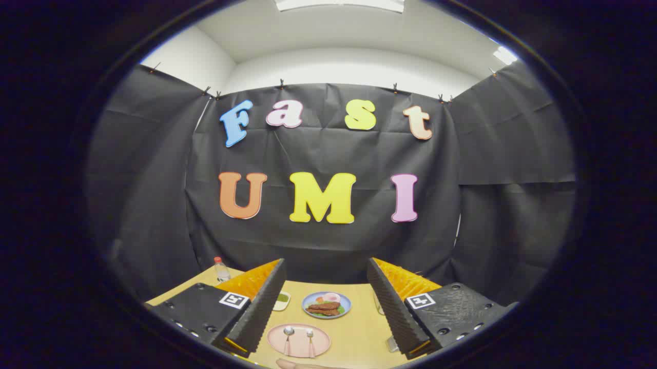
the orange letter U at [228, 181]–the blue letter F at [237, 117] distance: 615 millimeters
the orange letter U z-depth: 910 millimeters
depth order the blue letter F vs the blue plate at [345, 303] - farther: the blue letter F
